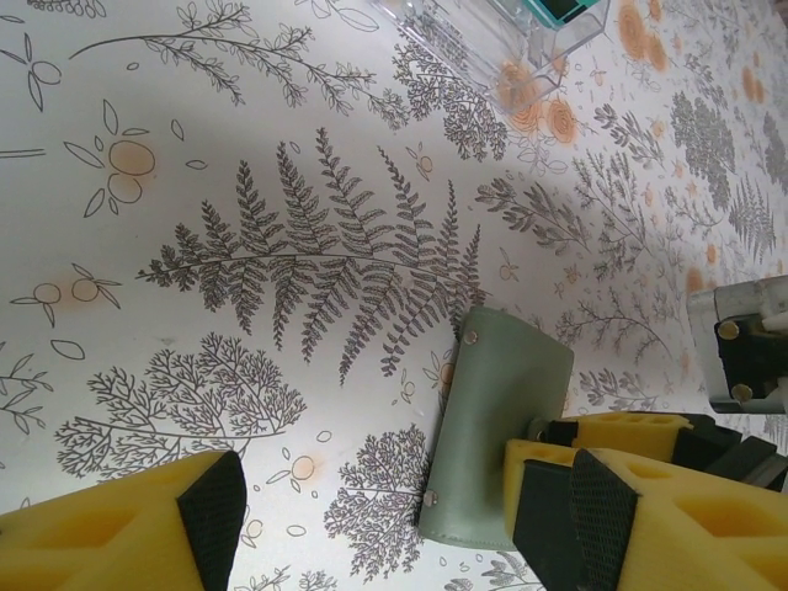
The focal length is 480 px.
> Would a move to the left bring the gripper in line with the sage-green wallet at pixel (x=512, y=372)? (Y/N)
N
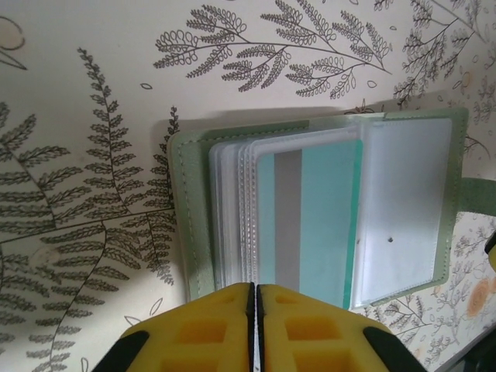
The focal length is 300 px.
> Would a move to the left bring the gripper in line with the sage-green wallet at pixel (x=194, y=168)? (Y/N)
Y
